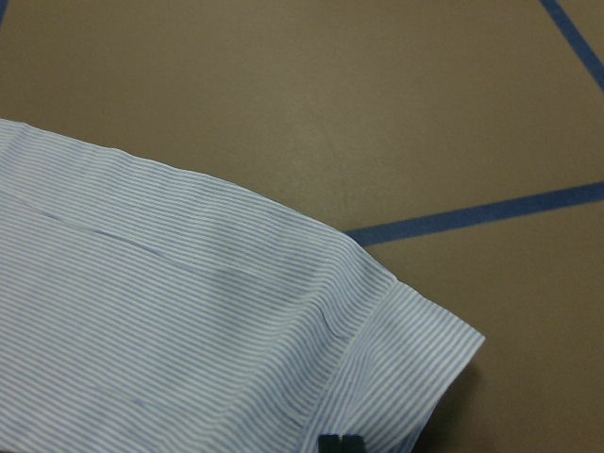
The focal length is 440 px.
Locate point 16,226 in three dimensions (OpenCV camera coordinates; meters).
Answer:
(-0.162, 0.001, 0.245)

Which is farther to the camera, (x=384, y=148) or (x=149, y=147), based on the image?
(x=149, y=147)

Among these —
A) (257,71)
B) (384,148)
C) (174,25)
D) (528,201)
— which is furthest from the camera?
(174,25)

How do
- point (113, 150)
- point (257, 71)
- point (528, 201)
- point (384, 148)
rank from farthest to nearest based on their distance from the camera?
1. point (257, 71)
2. point (113, 150)
3. point (384, 148)
4. point (528, 201)

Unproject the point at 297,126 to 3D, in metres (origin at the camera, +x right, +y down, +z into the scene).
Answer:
(-0.003, -0.058, 0.256)

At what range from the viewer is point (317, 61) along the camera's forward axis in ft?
0.919

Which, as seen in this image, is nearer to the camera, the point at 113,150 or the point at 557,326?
the point at 557,326

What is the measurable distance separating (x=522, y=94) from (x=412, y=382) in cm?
17.7

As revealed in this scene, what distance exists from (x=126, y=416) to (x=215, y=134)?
157 millimetres

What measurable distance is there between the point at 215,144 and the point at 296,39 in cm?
9.8

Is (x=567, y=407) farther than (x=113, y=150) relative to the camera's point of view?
No

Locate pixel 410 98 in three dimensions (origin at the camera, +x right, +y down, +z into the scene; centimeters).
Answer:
(6.3, -7.4, 25.6)

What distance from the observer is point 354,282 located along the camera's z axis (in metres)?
0.203

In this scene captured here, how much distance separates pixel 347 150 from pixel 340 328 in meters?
0.101

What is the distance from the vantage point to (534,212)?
0.696ft

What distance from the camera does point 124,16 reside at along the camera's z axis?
0.329 m

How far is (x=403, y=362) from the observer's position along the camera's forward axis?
6.77 inches

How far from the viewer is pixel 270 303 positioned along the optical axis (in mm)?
206

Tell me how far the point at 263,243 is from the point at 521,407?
0.435ft

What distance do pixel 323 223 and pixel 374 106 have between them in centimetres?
8.3

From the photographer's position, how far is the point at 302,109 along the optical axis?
0.262 m

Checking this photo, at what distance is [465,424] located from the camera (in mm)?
172

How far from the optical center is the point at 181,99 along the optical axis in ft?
0.914
